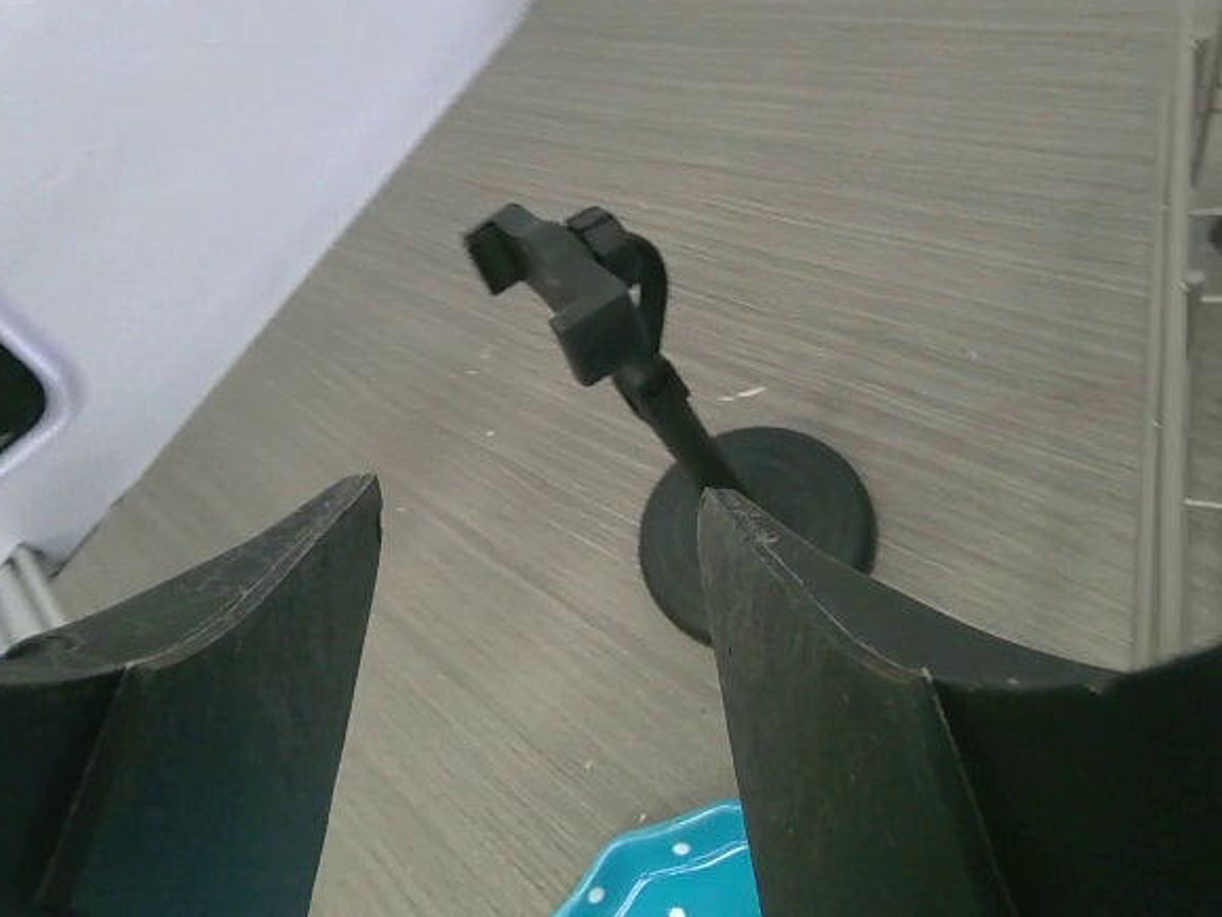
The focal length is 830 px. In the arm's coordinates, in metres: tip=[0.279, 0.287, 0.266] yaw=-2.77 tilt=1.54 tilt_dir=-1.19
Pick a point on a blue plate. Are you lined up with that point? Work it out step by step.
Blue plate: at (685, 865)
Going straight down, the gripper lands at: (829, 798)
Error right in the picture ≈ -0.058 m
Error up in the picture ≈ -0.021 m
Picture right, in the arm's axes = (cos(yaw), sin(yaw)) = (cos(-2.77), sin(-2.77)) = (-0.932, -0.363)
Picture up, in the arm's axes = (-sin(yaw), cos(yaw)) = (0.363, -0.932)
Move = error right * picture right + error up * picture up = -0.058 * (-0.932, -0.363) + (-0.021) * (0.363, -0.932) = (0.046, 0.041) m
Target = tip + move = (0.279, 0.287) + (0.046, 0.041) = (0.325, 0.328) m
Length of the move = sqrt(0.046^2 + 0.041^2) = 0.062 m
Lined up (within 0.02 m)? 0.062 >= 0.02, so no
